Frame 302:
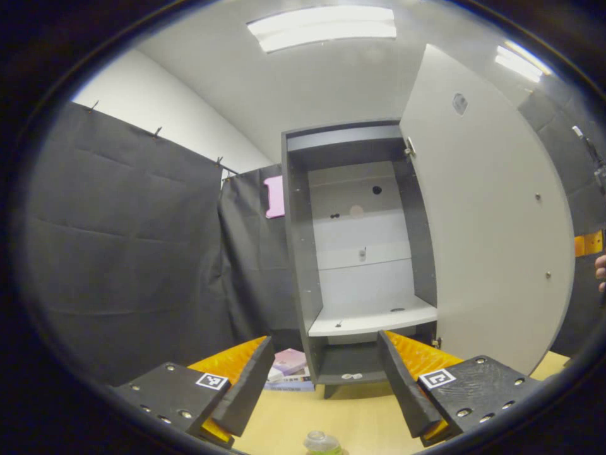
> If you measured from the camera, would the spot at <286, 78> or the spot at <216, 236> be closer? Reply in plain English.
Of the spot at <286, 78> and the spot at <216, 236>, the lower depth value goes to the spot at <216, 236>.
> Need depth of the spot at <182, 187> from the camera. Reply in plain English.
The spot at <182, 187> lies at roughly 43.4 inches from the camera.
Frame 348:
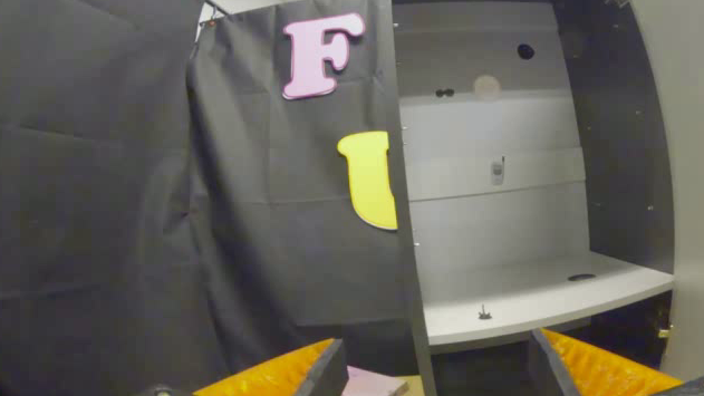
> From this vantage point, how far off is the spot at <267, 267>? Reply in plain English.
From the lens, the spot at <267, 267> is about 40.9 inches away.
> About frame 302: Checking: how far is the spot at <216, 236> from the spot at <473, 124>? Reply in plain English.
The distance of the spot at <216, 236> from the spot at <473, 124> is about 56.3 inches.
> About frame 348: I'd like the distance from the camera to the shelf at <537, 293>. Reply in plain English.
The shelf at <537, 293> sits 18.3 inches from the camera.
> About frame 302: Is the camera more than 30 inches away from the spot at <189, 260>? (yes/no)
yes
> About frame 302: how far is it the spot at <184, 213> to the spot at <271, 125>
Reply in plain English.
The vector from the spot at <184, 213> to the spot at <271, 125> has a length of 89.2 inches.
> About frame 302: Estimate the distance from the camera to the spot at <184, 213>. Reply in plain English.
The distance from the camera to the spot at <184, 213> comes out to 42.7 inches.
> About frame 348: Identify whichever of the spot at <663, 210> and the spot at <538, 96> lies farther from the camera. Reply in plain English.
Of the spot at <663, 210> and the spot at <538, 96>, the one farther from the camera is the spot at <538, 96>.
